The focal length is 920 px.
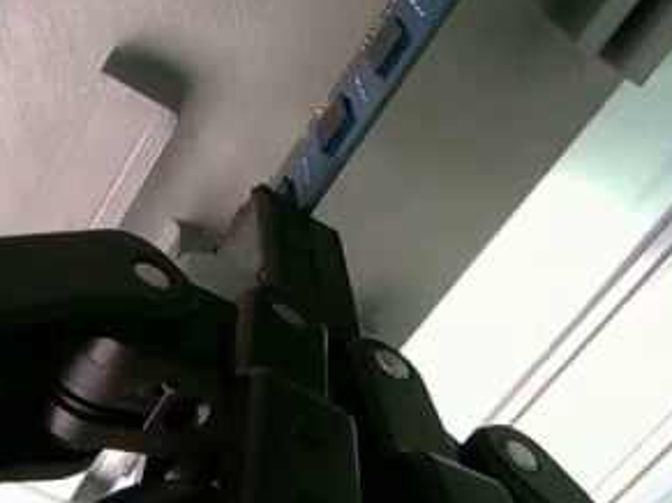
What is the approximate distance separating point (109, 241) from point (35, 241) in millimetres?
11

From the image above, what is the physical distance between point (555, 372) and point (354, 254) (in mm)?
62

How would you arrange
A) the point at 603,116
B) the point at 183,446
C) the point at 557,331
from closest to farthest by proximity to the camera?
the point at 183,446 < the point at 603,116 < the point at 557,331

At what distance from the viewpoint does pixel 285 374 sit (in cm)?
10.5

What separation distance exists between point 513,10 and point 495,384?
3.59 inches

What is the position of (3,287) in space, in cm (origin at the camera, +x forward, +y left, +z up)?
(9.3, 3.5, -0.4)

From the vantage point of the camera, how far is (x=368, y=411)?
115mm

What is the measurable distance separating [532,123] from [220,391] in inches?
4.50

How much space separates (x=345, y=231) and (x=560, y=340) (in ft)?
0.20

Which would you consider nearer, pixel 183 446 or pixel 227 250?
pixel 183 446

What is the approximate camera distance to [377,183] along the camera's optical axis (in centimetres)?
19.9

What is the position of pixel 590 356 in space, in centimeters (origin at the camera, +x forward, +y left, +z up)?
(22.8, -6.1, -2.6)

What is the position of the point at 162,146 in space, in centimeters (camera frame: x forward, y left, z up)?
(17.8, 3.4, 2.0)

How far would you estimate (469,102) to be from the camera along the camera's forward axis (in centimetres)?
19.3

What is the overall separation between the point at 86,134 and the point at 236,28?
0.119ft

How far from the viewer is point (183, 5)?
0.18 m

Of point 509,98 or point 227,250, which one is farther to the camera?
point 509,98

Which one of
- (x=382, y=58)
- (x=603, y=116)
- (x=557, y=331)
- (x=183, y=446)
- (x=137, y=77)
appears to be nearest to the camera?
(x=183, y=446)

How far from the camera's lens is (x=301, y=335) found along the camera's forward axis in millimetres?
118

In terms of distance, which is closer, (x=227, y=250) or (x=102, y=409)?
(x=102, y=409)

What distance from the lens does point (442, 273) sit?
8.31 inches

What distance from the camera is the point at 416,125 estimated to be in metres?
0.19

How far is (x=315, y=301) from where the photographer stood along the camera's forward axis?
0.13m
